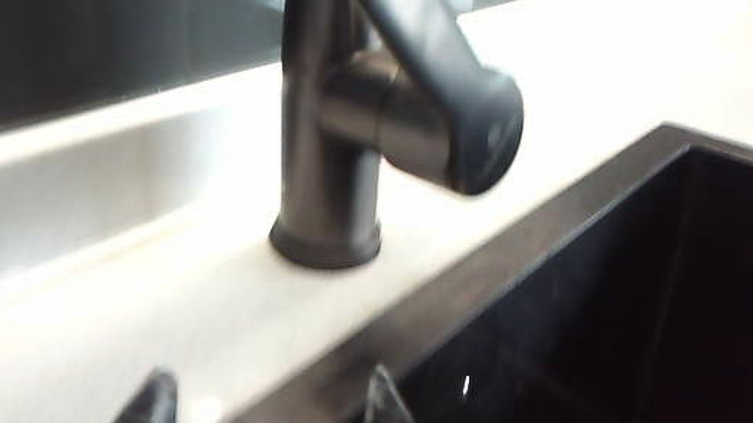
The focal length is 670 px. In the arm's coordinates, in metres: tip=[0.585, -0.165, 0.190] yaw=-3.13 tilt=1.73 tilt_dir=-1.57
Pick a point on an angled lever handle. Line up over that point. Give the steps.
Angled lever handle: pixel (443, 78)
Spot straight below the gripper: below the picture
Gap right in the picture ~ 0.038 m
Gap up in the picture ~ 0.103 m
Picture right, in the arm's axes = (cos(yaw), sin(yaw)) = (cos(-3.13), sin(-3.13)) = (-1.000, -0.012)
Picture up, in the arm's axes = (-sin(yaw), cos(yaw)) = (0.012, -1.000)
Move = gap right * picture right + gap up * picture up = 0.038 * (-1.000, -0.012) + 0.103 * (0.012, -1.000) = (-0.037, -0.103) m
Goal = tip + move = (0.585, -0.165) + (-0.037, -0.103) = (0.548, -0.268) m
Length of the move = sqrt((-0.037)**2 + (-0.103)**2) = 0.109 m
Lined up to begin with (within 0.02 m)? 0.109 >= 0.02, so no
